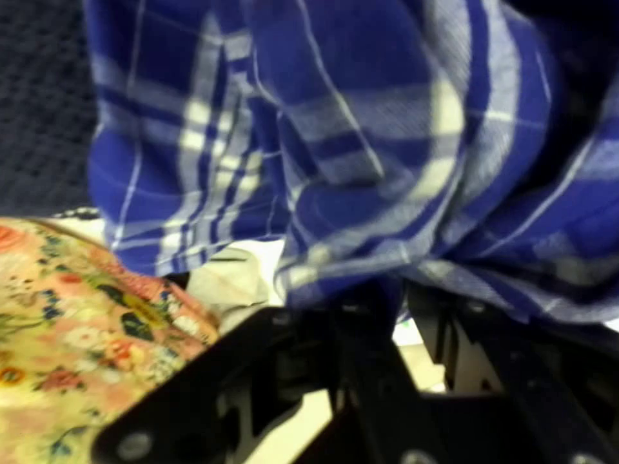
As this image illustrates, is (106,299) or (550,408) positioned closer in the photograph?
(550,408)

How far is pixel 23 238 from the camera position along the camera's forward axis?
36.9 cm

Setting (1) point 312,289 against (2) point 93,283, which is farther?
(2) point 93,283

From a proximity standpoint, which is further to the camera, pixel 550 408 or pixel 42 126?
pixel 42 126

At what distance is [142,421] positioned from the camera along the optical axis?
0.279 ft

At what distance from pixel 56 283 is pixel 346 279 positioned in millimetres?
307

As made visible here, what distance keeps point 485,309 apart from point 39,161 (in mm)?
186

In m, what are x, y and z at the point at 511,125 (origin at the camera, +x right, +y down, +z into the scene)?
(0.042, -0.022, 0.100)

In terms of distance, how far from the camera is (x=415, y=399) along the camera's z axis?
0.281ft

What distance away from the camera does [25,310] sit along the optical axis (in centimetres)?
31.5

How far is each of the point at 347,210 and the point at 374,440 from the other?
0.051m

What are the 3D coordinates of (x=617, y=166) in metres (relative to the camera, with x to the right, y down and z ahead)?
(0.064, -0.014, 0.101)

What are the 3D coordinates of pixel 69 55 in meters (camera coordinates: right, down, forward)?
(-0.096, -0.071, 0.188)

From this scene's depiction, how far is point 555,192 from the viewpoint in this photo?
0.341ft

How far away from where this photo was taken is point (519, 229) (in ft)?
0.354

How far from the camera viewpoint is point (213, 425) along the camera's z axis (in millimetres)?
87

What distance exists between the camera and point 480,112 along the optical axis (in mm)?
100

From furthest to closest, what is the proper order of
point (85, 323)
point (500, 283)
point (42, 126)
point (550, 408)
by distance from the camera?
point (85, 323) > point (42, 126) > point (500, 283) > point (550, 408)

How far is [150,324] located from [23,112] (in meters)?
0.230

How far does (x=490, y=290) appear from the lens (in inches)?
4.59

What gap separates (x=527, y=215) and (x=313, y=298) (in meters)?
0.054

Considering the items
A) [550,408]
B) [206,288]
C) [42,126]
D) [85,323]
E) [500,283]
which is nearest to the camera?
[550,408]

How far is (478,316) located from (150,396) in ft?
0.259
